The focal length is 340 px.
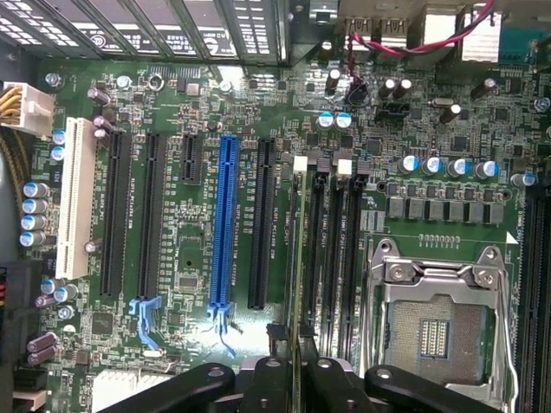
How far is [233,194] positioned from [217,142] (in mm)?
31

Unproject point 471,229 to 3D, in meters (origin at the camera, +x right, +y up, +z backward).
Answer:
(0.105, -0.012, -0.181)

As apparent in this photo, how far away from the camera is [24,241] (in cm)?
18.4

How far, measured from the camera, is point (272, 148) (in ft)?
0.591

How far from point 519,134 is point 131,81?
215 mm

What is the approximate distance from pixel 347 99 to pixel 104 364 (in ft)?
0.658

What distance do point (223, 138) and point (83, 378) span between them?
0.157 meters

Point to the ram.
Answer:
[299,259]

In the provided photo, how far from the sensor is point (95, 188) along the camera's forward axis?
19.1cm

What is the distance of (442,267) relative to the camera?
17.9 cm

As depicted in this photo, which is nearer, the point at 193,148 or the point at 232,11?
the point at 232,11

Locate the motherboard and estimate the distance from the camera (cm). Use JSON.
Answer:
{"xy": [198, 112], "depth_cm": 19.0}

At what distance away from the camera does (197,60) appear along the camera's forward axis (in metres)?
0.189

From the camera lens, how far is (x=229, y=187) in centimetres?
17.9

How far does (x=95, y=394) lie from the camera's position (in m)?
0.178

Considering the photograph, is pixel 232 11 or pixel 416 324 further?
pixel 416 324

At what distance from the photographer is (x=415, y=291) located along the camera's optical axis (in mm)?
175

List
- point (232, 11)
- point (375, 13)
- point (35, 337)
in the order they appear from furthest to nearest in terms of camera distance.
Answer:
point (35, 337) > point (375, 13) > point (232, 11)

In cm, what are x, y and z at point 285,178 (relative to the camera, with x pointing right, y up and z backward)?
(0.5, 1.5, -18.6)
